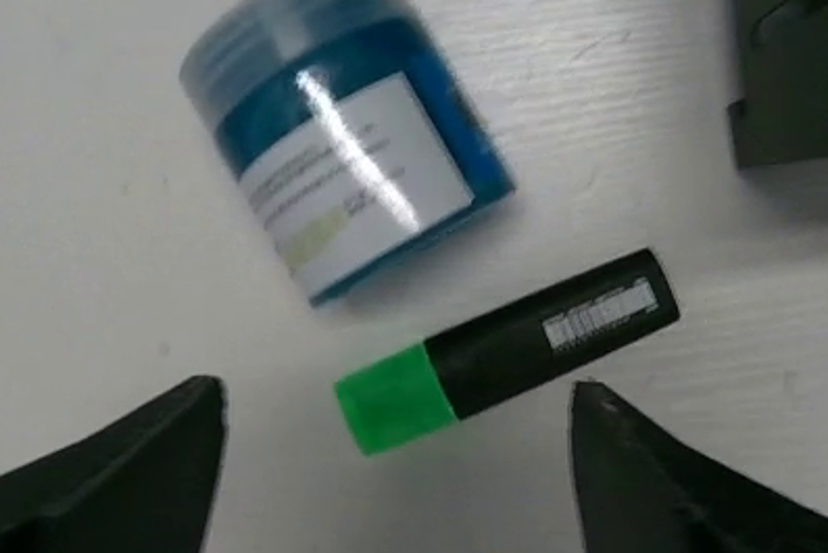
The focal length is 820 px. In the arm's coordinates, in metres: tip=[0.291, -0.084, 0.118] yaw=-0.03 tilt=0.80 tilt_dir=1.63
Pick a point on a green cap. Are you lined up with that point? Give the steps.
Green cap: at (393, 401)
Going straight down, the gripper lands at: (436, 334)
Offset right in the picture ≈ -0.013 m
Offset up in the picture ≈ -0.020 m
Picture right, in the arm's axes = (cos(yaw), sin(yaw)) = (cos(-0.03), sin(-0.03)) = (1.000, -0.030)
Picture up, in the arm's axes = (-sin(yaw), cos(yaw)) = (0.030, 1.000)
Move = offset right · picture right + offset up · picture up = -0.013 · (1.000, -0.030) + (-0.020) · (0.030, 1.000) = (-0.014, -0.020) m
New position = tip + move = (0.291, -0.084) + (-0.014, -0.020) = (0.277, -0.104) m
Length of the move = √((-0.014)² + (-0.020)²) = 0.024 m
Lined up (within 0.02 m)? 0.024 ≥ 0.02, so no
